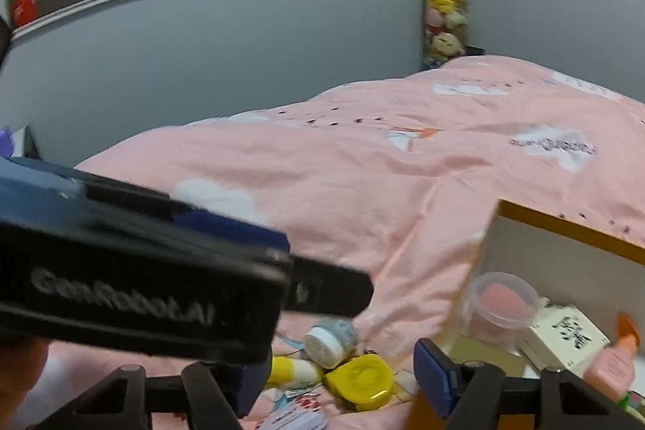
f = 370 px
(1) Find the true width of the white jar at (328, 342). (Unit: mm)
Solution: Something like 51 mm.
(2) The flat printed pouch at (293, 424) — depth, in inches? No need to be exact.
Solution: 10 in.
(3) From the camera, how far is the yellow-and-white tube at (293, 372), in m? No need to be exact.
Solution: Around 0.32 m.
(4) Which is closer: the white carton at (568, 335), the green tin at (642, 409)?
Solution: The green tin is closest.
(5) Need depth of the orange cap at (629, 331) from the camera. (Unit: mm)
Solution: Around 287 mm.
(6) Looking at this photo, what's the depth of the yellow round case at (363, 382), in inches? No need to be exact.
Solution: 12 in or so.
